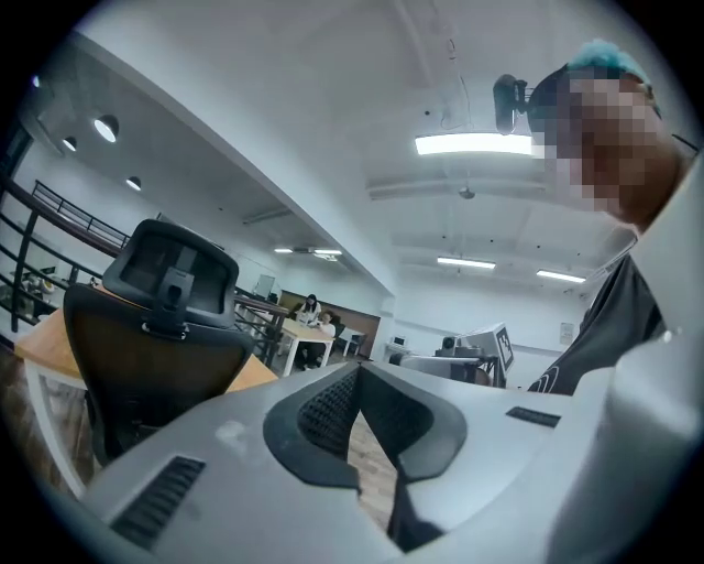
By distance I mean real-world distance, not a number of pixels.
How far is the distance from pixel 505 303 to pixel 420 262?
2774mm

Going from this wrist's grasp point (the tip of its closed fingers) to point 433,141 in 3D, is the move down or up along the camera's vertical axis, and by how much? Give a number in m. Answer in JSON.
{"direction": "up", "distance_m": 1.399}

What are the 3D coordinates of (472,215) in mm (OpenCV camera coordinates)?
(2305, -1300, 2731)

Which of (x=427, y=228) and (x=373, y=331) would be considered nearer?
(x=427, y=228)

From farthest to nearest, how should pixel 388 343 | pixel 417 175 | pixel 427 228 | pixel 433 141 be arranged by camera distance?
pixel 388 343 → pixel 427 228 → pixel 417 175 → pixel 433 141

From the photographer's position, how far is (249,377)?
637mm

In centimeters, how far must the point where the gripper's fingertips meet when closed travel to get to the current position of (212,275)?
47.0

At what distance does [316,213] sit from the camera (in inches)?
83.65

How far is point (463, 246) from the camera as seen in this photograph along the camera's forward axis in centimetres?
366.6

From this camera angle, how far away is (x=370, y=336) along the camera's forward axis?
5356mm

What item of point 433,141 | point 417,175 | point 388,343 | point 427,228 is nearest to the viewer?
point 433,141

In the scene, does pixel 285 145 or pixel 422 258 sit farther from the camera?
pixel 422 258

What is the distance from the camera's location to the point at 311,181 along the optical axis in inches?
78.59

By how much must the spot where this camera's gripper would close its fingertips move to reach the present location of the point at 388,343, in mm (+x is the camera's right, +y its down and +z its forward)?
(998, 1759, 4559)

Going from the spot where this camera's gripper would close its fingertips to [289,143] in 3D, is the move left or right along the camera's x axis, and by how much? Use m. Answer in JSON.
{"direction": "left", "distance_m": 0.793}

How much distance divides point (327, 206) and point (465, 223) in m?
2.800

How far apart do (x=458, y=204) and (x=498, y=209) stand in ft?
2.548

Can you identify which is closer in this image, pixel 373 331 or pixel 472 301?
pixel 472 301

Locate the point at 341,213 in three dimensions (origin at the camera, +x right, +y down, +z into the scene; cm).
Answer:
(-21.5, -112.5, 260.2)

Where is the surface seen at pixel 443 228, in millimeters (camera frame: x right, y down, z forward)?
(2006, -1196, 3386)

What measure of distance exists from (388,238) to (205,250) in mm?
4320

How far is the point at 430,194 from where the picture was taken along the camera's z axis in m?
2.524

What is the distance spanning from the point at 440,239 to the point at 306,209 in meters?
3.293

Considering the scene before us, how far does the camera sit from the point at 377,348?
16.213ft

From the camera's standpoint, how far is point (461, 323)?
4.084 m

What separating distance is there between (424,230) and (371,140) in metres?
2.350

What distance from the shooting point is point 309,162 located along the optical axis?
1.906 metres
